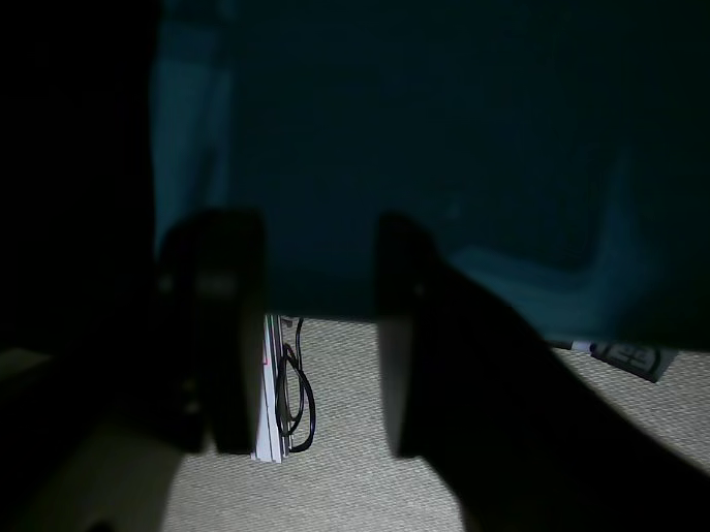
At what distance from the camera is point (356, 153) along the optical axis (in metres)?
0.140

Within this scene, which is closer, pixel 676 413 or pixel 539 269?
pixel 539 269

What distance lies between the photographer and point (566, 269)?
0.138 meters

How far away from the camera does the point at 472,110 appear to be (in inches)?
5.36

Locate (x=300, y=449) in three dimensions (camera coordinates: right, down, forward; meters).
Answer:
(-0.105, 0.347, 1.054)

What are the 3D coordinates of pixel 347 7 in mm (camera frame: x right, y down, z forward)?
(-2, -61, 136)

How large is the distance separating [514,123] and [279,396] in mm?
929

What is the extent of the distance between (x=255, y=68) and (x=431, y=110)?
0.146 ft

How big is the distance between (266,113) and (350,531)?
1.068 metres

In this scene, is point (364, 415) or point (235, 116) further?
point (364, 415)

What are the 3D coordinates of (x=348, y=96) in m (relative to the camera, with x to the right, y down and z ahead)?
(-0.002, -0.041, 0.139)

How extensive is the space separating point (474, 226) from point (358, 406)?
908 mm

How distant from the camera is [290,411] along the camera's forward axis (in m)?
1.041

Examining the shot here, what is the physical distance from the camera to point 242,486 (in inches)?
43.46

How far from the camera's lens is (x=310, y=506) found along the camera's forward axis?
1.071 metres

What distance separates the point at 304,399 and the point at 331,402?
51 mm

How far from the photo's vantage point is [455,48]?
13.5 cm

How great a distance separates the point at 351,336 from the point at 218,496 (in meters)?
0.460

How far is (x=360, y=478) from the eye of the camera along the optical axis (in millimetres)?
1035

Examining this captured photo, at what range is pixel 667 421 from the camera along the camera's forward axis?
90.7cm
